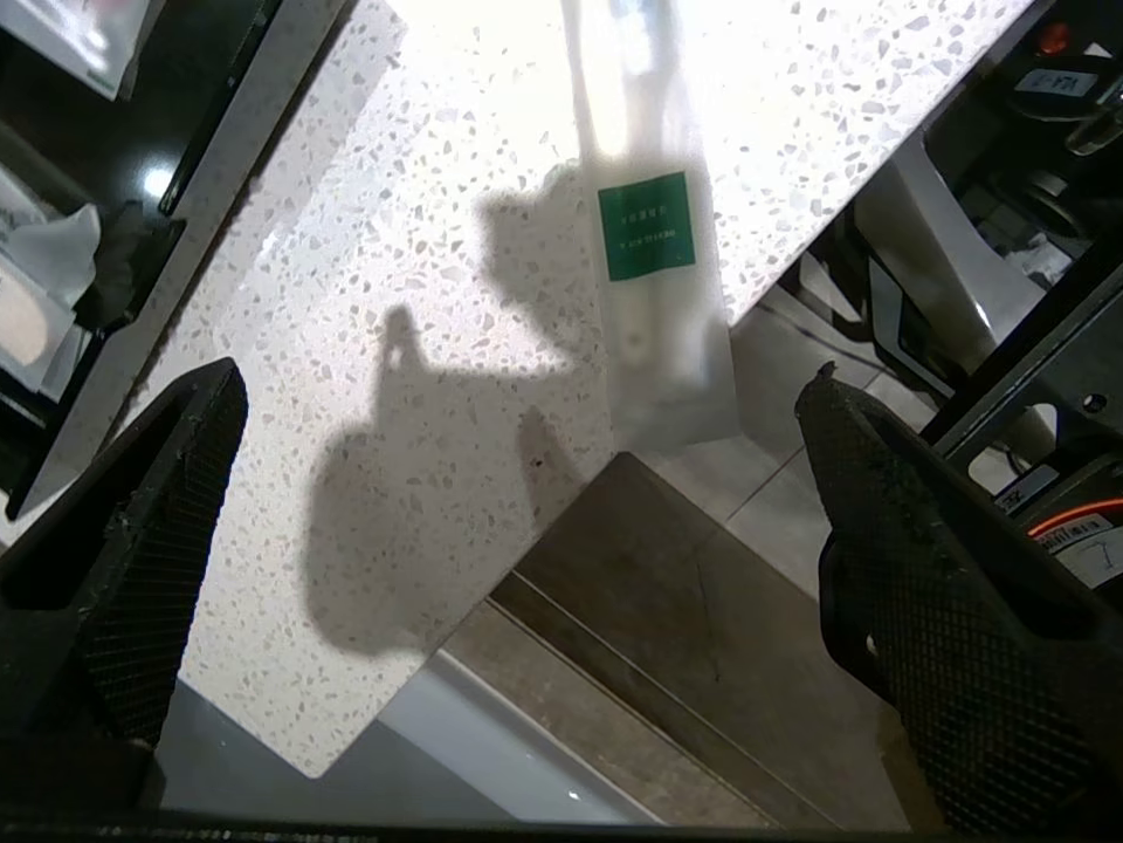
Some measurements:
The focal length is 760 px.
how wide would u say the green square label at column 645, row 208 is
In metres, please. Around 0.027 m.
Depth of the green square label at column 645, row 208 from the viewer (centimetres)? Around 23.0 cm.
